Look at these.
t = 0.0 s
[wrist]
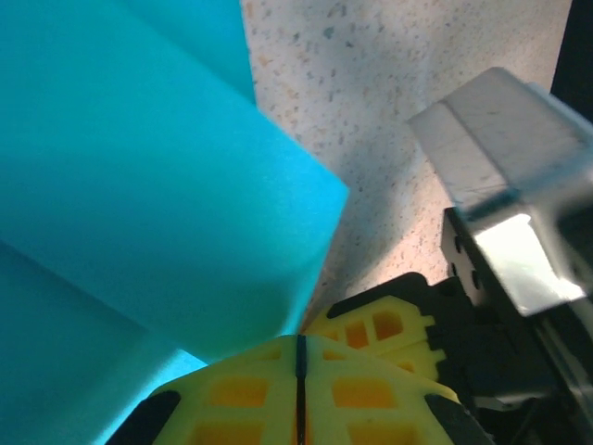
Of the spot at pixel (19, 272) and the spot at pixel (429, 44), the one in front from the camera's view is the spot at pixel (19, 272).
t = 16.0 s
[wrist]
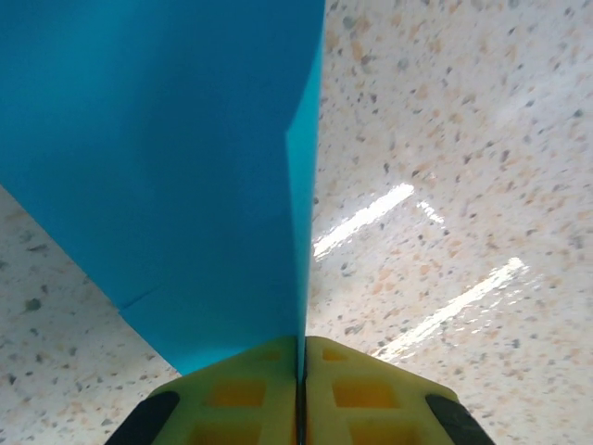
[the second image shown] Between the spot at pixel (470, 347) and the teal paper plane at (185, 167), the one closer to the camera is the teal paper plane at (185, 167).
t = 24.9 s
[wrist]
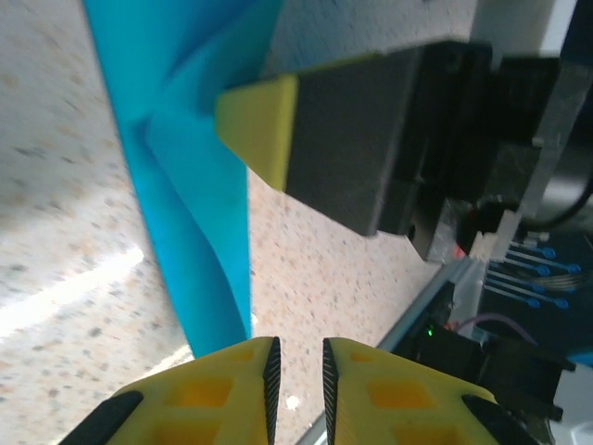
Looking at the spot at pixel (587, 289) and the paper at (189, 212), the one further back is the spot at pixel (587, 289).
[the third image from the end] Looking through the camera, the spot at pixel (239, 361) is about 0.075 m away.
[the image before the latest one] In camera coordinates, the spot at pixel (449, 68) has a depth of 0.095 m.
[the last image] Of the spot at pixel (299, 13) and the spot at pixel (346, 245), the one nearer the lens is the spot at pixel (299, 13).
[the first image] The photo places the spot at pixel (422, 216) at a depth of 0.214 m.
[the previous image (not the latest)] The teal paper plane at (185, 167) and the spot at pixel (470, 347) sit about 0.112 m from each other.
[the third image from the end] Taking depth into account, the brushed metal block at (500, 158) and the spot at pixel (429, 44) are 0.122 m apart.
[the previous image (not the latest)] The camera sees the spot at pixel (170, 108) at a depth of 0.082 m.
